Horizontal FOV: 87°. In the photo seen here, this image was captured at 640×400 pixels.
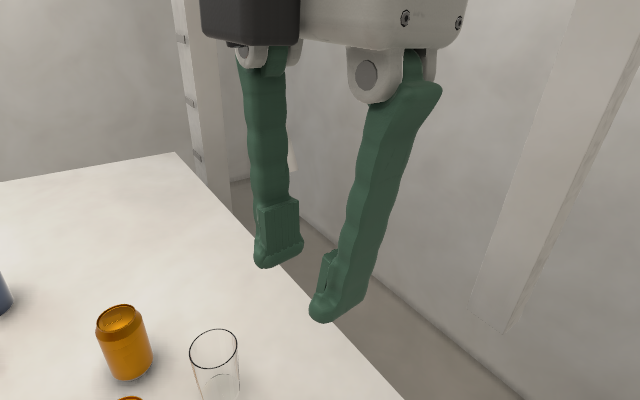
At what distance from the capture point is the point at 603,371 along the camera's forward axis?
3.375ft

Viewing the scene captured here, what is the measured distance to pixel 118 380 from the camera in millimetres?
536

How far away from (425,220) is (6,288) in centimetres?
131.9

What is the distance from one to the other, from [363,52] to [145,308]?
0.711 metres

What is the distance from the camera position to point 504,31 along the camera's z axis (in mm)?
1006

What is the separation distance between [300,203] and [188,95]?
1101mm

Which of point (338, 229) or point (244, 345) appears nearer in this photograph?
point (244, 345)

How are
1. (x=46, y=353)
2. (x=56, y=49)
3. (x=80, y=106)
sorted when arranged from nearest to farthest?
1. (x=46, y=353)
2. (x=56, y=49)
3. (x=80, y=106)

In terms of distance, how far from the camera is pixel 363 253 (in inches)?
5.97

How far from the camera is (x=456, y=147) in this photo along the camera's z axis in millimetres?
1233

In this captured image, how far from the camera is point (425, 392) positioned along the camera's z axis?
4.210 ft

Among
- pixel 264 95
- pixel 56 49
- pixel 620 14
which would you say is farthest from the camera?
pixel 56 49

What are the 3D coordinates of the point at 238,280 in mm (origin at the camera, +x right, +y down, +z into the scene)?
(-180, 177, 744)

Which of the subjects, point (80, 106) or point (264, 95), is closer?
point (264, 95)

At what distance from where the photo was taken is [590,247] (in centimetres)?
97.1

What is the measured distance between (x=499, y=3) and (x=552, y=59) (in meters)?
0.233

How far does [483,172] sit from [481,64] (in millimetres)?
355

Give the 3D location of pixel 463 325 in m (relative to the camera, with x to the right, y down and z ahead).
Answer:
(0.604, 0.528, 1.422)

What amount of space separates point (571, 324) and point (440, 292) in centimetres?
49.0

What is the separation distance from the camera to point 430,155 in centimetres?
133.4

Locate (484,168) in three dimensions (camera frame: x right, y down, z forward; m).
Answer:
(0.569, -0.109, 1.168)

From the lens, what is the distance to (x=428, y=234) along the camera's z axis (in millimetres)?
1448

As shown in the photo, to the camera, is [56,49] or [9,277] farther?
[56,49]
